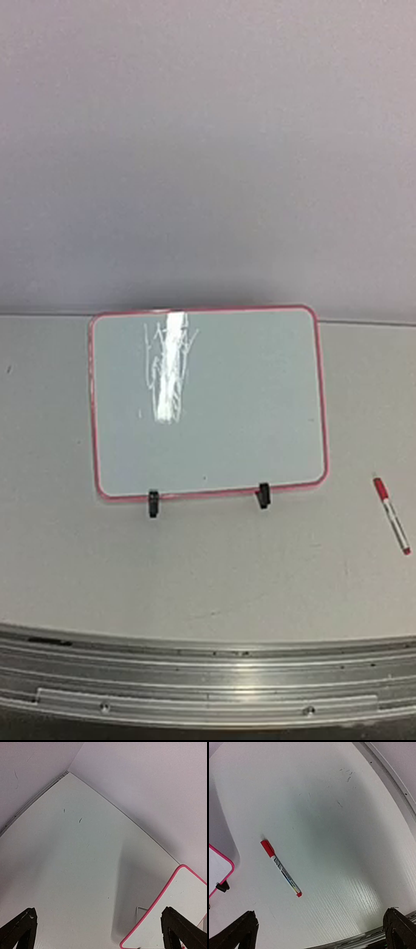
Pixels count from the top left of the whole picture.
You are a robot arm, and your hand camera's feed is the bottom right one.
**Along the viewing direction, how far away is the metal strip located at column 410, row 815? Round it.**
approximately 23 cm

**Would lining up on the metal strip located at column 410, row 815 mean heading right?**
yes

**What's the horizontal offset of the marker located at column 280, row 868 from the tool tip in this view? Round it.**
8 cm left

